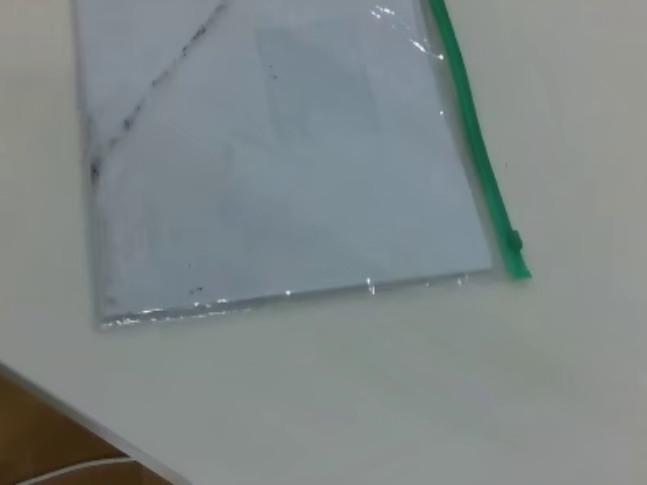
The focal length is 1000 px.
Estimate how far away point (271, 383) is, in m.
0.511
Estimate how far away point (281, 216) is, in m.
0.565
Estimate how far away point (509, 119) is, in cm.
61.1
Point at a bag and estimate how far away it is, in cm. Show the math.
Position in the image: (265, 114)
Edges: (81, 126), (464, 79)
Span in the image = √((464 - 81)² + (126 - 79)²) = 386 px
True span ≈ 23.6 cm
Distance = focal length × true span / span in the image = 1000 × 23.6 / 386 = 61.1 cm
